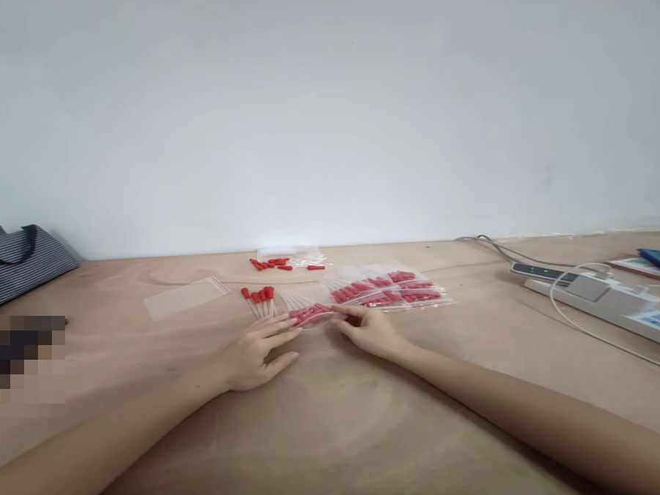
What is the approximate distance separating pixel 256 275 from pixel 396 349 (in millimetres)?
359

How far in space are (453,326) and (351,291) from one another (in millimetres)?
168

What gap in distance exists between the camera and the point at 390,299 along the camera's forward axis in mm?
450

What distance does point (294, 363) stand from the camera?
301 millimetres

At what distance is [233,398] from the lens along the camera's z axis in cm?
24.6

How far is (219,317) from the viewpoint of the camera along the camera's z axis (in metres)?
0.367

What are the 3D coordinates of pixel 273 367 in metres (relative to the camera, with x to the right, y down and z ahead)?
(-0.072, 0.196, 0.272)

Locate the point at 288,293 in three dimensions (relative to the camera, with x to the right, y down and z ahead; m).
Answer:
(-0.088, 0.124, 0.455)

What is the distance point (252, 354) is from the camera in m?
0.258

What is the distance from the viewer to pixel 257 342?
0.272 metres

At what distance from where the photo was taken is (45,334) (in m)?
0.307

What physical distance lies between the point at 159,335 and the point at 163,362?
0.066m

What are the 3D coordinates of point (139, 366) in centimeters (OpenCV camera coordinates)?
(-26.3, 21.9, 27.0)

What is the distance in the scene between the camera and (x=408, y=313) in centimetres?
42.6

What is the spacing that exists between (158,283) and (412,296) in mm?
542

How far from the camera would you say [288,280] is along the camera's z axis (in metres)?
0.515
